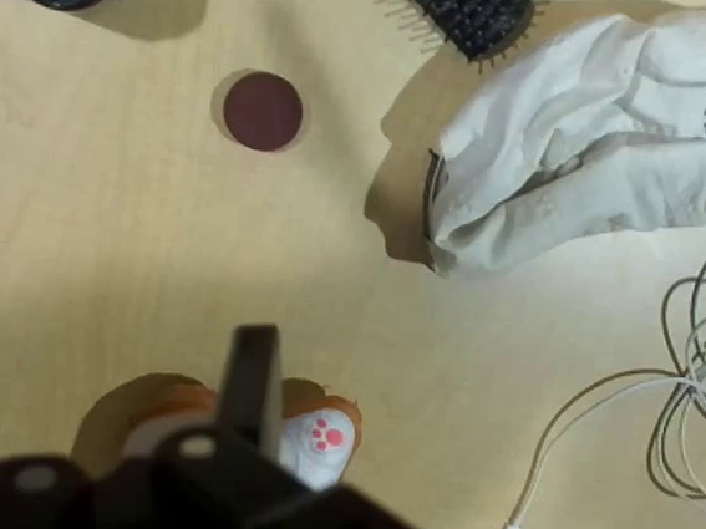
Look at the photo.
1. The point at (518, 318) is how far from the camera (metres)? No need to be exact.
0.54 metres or so.
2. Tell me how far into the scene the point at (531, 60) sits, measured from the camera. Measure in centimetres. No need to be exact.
The camera is 47 centimetres from the point at (531, 60).
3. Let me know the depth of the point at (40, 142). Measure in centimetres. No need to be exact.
Its depth is about 47 centimetres.
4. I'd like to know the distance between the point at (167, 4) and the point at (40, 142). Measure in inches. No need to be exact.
Roughly 4 inches.
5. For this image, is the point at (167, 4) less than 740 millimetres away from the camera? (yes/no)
Yes
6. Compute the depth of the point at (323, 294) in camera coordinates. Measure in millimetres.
Roughly 518 millimetres from the viewpoint.
